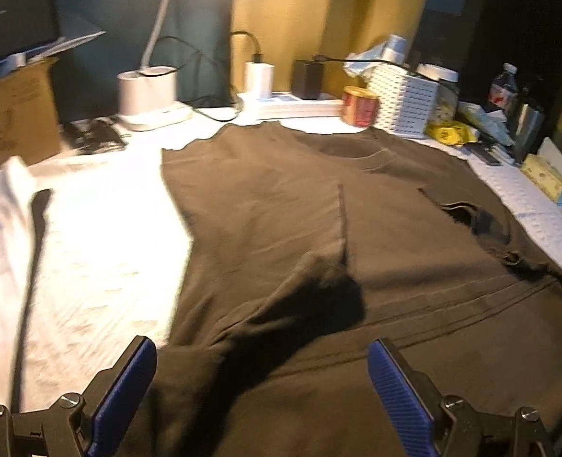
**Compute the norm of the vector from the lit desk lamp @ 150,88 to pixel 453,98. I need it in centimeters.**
Around 51.8 cm, point to point.

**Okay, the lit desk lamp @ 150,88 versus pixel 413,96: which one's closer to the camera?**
I'd say the lit desk lamp @ 150,88.

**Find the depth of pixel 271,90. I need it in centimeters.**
Approximately 47.4 cm.

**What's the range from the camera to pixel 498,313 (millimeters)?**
It's about 199 mm away.

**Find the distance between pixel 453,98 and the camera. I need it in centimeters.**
Roughly 44.8 cm from the viewpoint.

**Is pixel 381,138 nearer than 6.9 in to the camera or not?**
No

